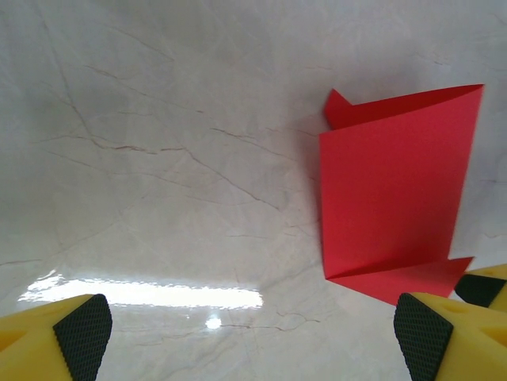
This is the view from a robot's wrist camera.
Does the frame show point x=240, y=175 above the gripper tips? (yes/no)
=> yes
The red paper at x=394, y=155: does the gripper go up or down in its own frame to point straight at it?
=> up
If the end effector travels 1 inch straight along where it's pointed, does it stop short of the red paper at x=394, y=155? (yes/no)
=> yes
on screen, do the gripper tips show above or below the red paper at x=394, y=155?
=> below
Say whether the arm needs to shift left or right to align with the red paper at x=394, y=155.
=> right
